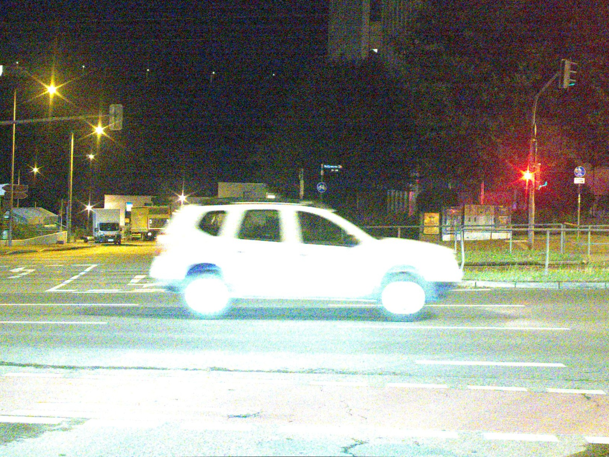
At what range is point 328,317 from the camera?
1840 cm

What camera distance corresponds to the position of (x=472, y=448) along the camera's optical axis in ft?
29.0

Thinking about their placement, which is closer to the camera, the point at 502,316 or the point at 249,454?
the point at 249,454

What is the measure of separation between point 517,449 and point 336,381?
3.56m

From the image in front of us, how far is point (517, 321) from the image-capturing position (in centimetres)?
1809

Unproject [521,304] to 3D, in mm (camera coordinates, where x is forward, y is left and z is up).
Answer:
(20608, -3410, -1192)

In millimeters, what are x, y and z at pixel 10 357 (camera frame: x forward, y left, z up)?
(13387, 3027, -1322)

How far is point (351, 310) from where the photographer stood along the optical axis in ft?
58.0

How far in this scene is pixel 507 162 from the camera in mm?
51659

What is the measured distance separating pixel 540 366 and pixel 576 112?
4542 centimetres

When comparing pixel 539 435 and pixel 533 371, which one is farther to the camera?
pixel 533 371

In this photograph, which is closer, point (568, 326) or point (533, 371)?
point (533, 371)

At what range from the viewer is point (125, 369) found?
12.5 meters

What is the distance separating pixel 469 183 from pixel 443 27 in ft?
24.2

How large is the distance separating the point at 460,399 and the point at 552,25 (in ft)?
153

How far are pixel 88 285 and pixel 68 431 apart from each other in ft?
58.2

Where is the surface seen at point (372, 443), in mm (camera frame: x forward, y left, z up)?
(8896, -463, -1452)

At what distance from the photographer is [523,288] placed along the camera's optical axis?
23438 mm

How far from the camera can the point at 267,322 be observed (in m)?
17.5

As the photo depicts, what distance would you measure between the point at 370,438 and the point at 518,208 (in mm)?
44557

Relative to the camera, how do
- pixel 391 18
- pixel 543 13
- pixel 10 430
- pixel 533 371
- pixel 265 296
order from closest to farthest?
pixel 10 430 → pixel 533 371 → pixel 265 296 → pixel 543 13 → pixel 391 18

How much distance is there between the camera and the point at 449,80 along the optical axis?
53.4 m

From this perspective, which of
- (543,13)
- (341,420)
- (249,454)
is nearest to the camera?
(249,454)
